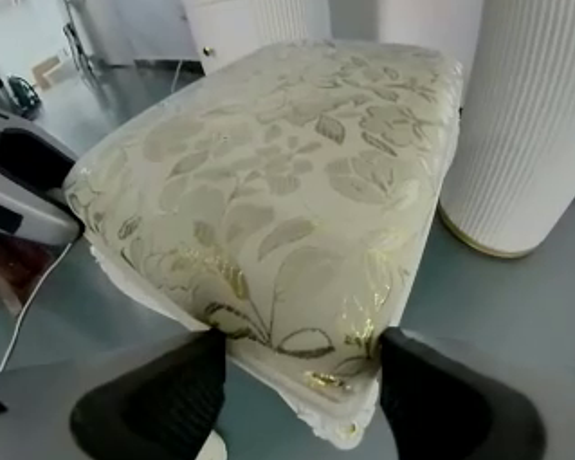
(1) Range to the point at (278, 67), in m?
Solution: Close to 0.167 m.
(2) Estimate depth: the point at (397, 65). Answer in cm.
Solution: Somewhere near 15.3 cm.
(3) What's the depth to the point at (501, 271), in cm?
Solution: About 46.8 cm from the camera.
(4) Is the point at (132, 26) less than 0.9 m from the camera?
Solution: No
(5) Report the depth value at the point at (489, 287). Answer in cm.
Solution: 45.8 cm from the camera.
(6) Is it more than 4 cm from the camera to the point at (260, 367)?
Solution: Yes
